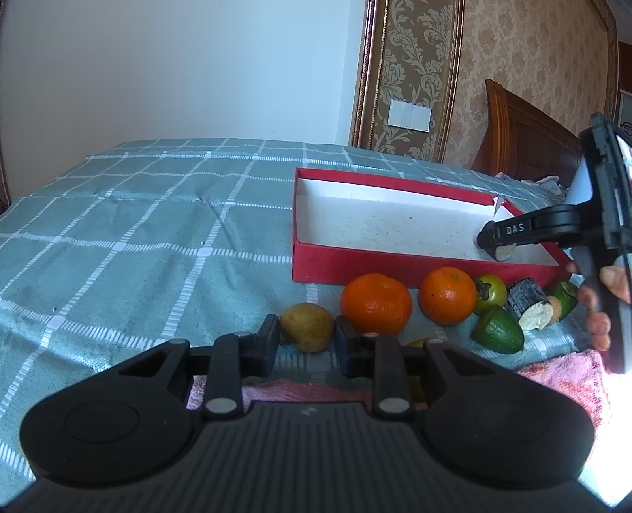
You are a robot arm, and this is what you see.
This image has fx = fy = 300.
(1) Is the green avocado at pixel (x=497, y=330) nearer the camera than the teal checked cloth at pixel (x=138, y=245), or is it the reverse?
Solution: the green avocado
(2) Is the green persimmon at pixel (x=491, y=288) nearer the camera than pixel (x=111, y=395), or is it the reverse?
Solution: pixel (x=111, y=395)
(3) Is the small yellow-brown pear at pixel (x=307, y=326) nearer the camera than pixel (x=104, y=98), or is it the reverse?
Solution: the small yellow-brown pear at pixel (x=307, y=326)
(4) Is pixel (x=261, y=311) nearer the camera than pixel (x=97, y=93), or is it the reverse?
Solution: pixel (x=261, y=311)
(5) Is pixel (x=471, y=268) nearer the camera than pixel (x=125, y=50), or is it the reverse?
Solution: pixel (x=471, y=268)
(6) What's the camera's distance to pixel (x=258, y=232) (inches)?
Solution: 11.0 inches
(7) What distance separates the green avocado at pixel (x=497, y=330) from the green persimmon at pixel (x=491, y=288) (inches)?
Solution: 1.5 inches
